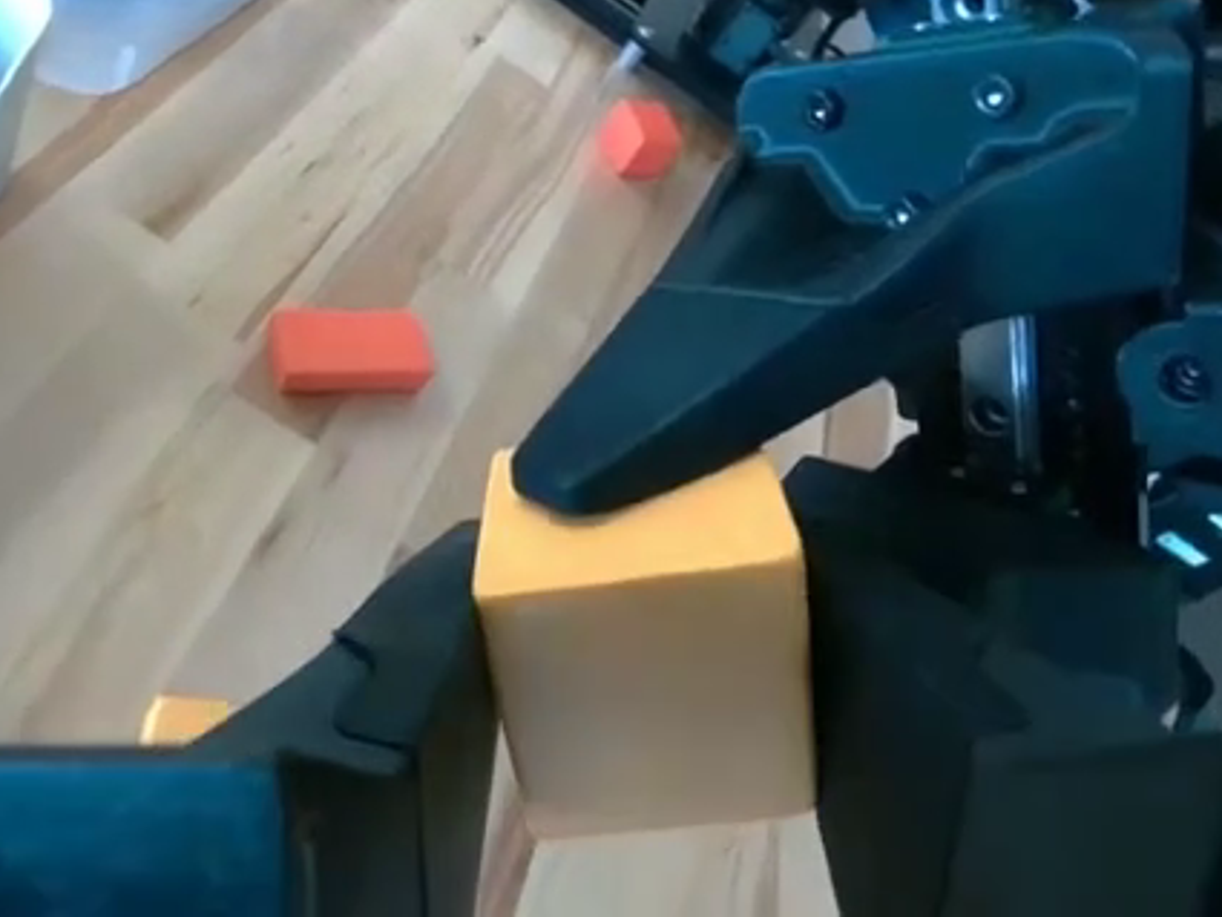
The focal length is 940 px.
Prompt: To widen the gap between the small orange block located at <340, 352> and the pale wooden block located at <642, 602> by moving only the pale wooden block located at <642, 602>, should it be shoved right or left in the image?
Response: right

Prompt: If a push sent the small orange block located at <340, 352> sliding away from the pale wooden block located at <642, 602>, which direction would it head from the camera's viewpoint, right or left?
Response: left

Prompt: Suppose someone stood far beyond both objects, looking straight back toward the camera. Which would be nearer to them, the pale wooden block located at <642, 602> or the small orange block located at <340, 352>?
Response: the small orange block

